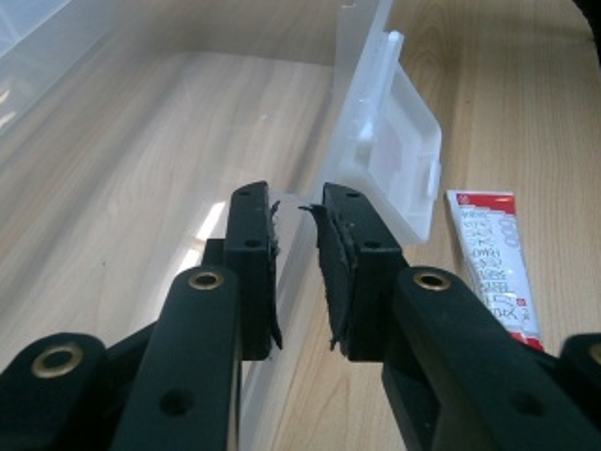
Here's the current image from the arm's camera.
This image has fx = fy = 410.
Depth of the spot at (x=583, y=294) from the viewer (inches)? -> approximately 8in
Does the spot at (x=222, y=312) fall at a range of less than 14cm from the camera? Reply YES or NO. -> YES
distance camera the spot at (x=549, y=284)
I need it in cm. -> approximately 21cm
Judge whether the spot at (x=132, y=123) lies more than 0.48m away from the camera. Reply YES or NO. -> NO
